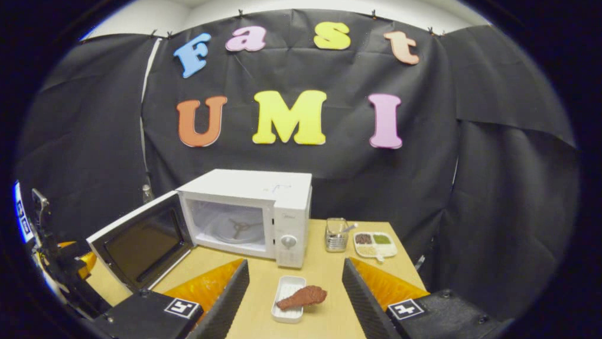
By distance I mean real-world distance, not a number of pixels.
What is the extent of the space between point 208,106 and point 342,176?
32.50 inches

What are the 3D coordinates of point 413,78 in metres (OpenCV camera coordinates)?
(0.589, -0.560, 0.752)

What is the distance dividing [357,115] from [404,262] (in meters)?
0.749

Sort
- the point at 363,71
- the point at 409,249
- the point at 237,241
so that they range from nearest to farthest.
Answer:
the point at 237,241 → the point at 363,71 → the point at 409,249

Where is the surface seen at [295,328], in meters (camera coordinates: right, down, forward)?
(-0.007, 0.403, 0.279)

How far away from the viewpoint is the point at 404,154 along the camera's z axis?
0.859m

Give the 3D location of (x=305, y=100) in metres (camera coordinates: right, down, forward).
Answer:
(0.024, -0.391, 0.894)

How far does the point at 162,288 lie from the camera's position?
0.331 m

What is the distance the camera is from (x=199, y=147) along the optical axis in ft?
3.031

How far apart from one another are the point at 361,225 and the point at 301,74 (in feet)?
2.871

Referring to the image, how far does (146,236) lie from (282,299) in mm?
422

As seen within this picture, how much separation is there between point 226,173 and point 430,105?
3.543 feet

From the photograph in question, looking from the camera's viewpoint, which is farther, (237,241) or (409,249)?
(409,249)

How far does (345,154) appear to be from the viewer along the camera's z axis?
90.2cm

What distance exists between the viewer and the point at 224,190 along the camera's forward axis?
53.4cm

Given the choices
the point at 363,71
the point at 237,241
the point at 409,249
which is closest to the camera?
the point at 237,241

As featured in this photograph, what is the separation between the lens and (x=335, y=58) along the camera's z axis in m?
0.808

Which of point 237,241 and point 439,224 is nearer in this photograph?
point 237,241

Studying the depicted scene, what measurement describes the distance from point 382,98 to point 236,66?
2.634ft

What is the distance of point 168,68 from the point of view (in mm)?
734

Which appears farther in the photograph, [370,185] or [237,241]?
[370,185]

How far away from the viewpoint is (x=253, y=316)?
309 mm

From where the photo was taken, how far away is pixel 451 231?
765 mm
